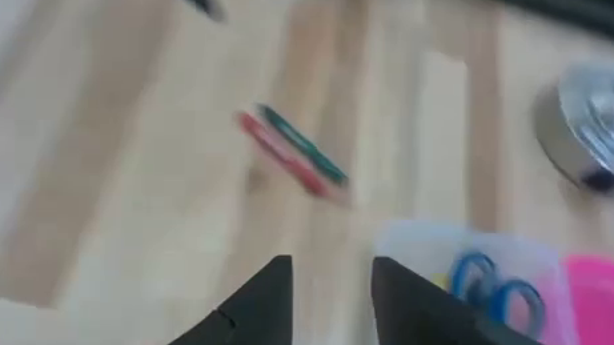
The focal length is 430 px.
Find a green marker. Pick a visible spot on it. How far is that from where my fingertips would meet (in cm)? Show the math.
Where the fingertips would meet: pixel (334, 272), depth ≈ 10.9 cm
Green marker: pixel (293, 136), depth ≈ 33.6 cm
Forward = object depth − fingertip depth = 33.6 − 10.9 = 22.7 cm
Right of the fingertips ≈ -1.0 cm
Down from the fingertips ≈ -6.7 cm
Distance = √(forward² + right² + down²) = √(22.7² + (-1.0)² + (-6.7)²) = 23.7 cm
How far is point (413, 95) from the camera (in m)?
0.38
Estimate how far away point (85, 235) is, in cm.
27.1
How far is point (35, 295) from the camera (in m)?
0.25
